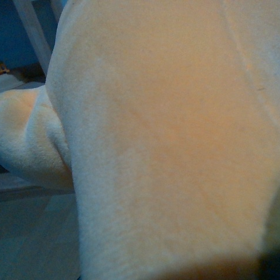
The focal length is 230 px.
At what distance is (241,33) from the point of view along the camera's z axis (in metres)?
0.069

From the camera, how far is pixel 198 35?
63 millimetres

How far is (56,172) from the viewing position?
0.103 m

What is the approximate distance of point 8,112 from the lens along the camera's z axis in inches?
4.10

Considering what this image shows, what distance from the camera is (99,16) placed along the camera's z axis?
0.073 m

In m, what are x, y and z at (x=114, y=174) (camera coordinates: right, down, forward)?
(-0.007, 0.009, 0.065)

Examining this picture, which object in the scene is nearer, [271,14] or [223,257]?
[223,257]

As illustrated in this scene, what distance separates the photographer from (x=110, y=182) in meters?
0.065

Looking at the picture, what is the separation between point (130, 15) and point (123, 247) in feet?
0.211

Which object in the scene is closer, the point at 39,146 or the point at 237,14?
the point at 237,14

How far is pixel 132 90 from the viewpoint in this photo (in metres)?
0.062

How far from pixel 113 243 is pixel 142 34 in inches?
2.23

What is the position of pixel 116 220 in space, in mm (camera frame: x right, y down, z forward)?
(-6, 21, 61)

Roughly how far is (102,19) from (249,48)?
46mm

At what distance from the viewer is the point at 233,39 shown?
0.217 feet

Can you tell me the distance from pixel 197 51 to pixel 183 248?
50 millimetres

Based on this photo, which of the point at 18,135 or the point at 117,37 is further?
the point at 18,135
